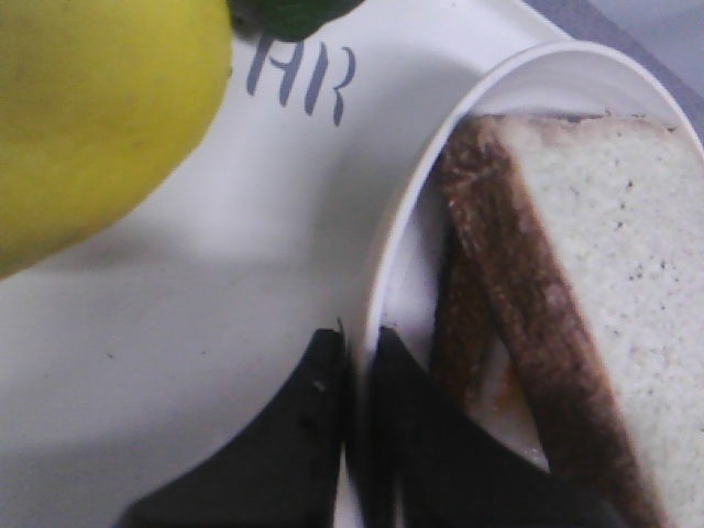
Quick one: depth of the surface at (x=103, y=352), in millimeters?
130

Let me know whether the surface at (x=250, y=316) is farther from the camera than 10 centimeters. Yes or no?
Yes

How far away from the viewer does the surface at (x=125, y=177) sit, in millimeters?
92

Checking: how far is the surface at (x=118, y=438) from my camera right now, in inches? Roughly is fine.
5

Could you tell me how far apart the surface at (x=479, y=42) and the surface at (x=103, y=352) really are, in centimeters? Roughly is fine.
21

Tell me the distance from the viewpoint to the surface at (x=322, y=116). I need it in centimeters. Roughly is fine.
19

